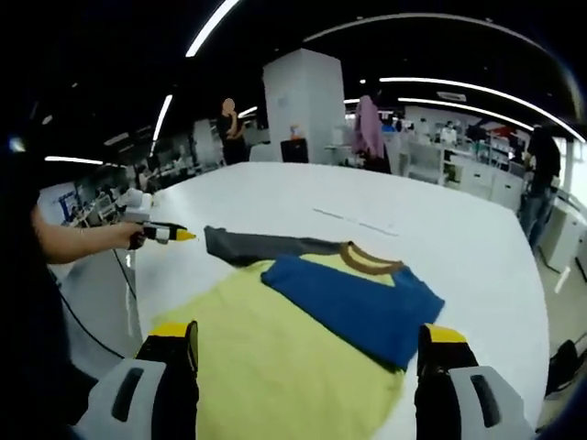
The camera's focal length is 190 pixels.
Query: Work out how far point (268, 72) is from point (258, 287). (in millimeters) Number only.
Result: 3757
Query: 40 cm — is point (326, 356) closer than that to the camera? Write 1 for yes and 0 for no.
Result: 1
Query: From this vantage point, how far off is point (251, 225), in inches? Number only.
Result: 22.3
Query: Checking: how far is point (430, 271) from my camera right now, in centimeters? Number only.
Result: 32.5
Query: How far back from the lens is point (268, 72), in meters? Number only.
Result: 2.508
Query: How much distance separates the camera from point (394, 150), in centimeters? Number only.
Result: 201.9
